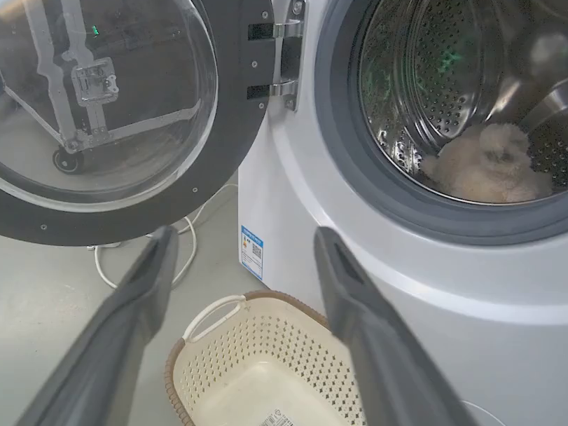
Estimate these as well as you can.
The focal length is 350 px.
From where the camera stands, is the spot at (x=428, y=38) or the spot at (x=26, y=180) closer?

the spot at (x=26, y=180)

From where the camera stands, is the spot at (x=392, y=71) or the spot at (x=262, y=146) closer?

the spot at (x=262, y=146)

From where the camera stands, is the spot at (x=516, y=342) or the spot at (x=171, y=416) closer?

the spot at (x=516, y=342)

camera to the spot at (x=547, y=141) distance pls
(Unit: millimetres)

629 millimetres

